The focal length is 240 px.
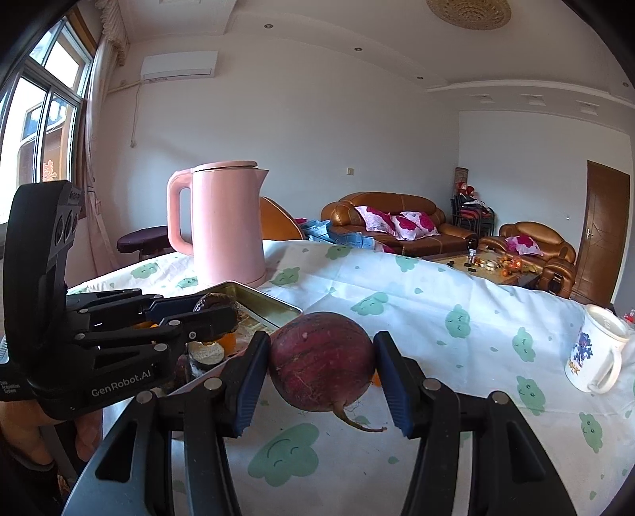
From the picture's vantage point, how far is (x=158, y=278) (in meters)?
0.432

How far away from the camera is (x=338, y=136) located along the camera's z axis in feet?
8.617

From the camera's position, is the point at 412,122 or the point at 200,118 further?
the point at 412,122

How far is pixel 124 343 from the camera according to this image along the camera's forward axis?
3.61 inches

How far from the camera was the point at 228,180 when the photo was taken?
35.2cm

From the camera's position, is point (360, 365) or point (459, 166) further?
point (459, 166)

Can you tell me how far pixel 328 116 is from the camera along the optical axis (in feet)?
8.121

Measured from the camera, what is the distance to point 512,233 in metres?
2.798

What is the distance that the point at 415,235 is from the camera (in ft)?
8.563

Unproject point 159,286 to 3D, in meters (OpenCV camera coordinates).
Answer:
(-0.326, 0.026, 0.415)

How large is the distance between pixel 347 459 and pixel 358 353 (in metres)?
0.121

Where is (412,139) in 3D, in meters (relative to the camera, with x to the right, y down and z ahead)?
(1.417, -2.058, 3.144)

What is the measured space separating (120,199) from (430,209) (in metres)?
3.928

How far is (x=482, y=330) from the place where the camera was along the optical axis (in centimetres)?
30.8

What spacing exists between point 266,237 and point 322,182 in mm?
1706

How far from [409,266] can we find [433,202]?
389.8 cm

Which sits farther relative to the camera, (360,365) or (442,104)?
(442,104)

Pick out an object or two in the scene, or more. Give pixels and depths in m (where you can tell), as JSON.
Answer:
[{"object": "round red-purple root", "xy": [322, 359], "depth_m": 0.094}, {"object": "mug", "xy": [595, 353]}]
